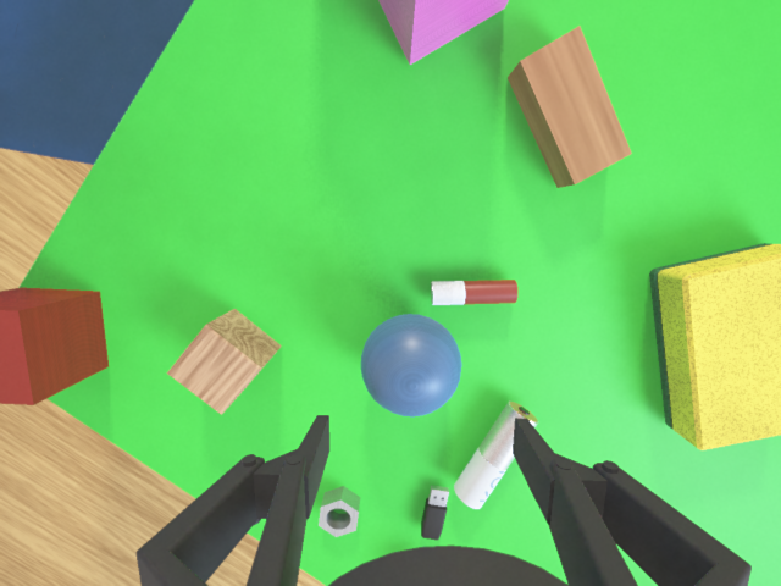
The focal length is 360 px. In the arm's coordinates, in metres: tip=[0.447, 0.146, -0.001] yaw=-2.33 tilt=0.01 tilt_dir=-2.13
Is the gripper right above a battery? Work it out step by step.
Battery: pixel (474, 292)
Where the gripper would land: (417, 401)
Error right in the image ≈ 0.035 m
Error up in the image ≈ 0.048 m
Image right, in the arm's axes = (cos(yaw), sin(yaw)) = (cos(-2.33), sin(-2.33)) = (-0.688, -0.725)
Image up, in the arm's axes = (-sin(yaw), cos(yaw)) = (0.725, -0.688)
Move = error right × image right + error up × image up = 0.035 × (-0.688, -0.725) + 0.048 × (0.725, -0.688) = (0.011, -0.058) m
New position = tip + move = (0.447, 0.146) + (0.011, -0.058) = (0.458, 0.088) m
Distance to move = √(0.011² + (-0.058)²) = 0.059 m
Lined up (within 0.02 m)? 0.059 ≥ 0.02, so no
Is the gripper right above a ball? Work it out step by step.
Ball: pixel (410, 365)
Where the gripper would land: (417, 401)
Error right in the image ≈ -0.004 m
Error up in the image ≈ 0.019 m
Image right, in the arm's axes = (cos(yaw), sin(yaw)) = (cos(-2.33), sin(-2.33)) = (-0.688, -0.725)
Image up, in the arm's axes = (-sin(yaw), cos(yaw)) = (0.725, -0.688)
Move = error right × image right + error up × image up = -0.004 × (-0.688, -0.725) + 0.019 × (0.725, -0.688) = (0.017, -0.010) m
New position = tip + move = (0.447, 0.146) + (0.017, -0.010) = (0.464, 0.136) m
Distance to move = √(0.017² + (-0.010)²) = 0.01972 m
Lined up (within 0.02 m)? 0.01972 < 0.02, so yes
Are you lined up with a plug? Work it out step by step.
Plug: pixel (435, 513)
Where the gripper would land: (417, 401)
Error right in the image ≈ 0.016 m
Error up in the image ≈ -0.106 m
Image right, in the arm's axes = (cos(yaw), sin(yaw)) = (cos(-2.33), sin(-2.33)) = (-0.688, -0.725)
Image up, in the arm's axes = (-sin(yaw), cos(yaw)) = (0.725, -0.688)
Move = error right × image right + error up × image up = 0.016 × (-0.688, -0.725) + (-0.106) × (0.725, -0.688) = (-0.088, 0.061) m
New position = tip + move = (0.447, 0.146) + (-0.088, 0.061) = (0.359, 0.207) m
Distance to move = √((-0.088)² + 0.061²) = 0.107 m
Lined up (within 0.02 m)? 0.107 ≥ 0.02, so no
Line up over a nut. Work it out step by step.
Nut: pixel (338, 519)
Where the gripper would land: (417, 401)
Error right in the image ≈ -0.050 m
Error up in the image ≈ -0.117 m
Image right, in the arm's axes = (cos(yaw), sin(yaw)) = (cos(-2.33), sin(-2.33)) = (-0.688, -0.725)
Image up, in the arm's axes = (-sin(yaw), cos(yaw)) = (0.725, -0.688)
Move = error right × image right + error up × image up = -0.050 × (-0.688, -0.725) + (-0.117) × (0.725, -0.688) = (-0.050, 0.117) m
New position = tip + move = (0.447, 0.146) + (-0.050, 0.117) = (0.397, 0.263) m
Distance to move = √((-0.050)² + 0.117²) = 0.127 m
Lined up before moving (within 0.02 m)? 0.127 ≥ 0.02, so no
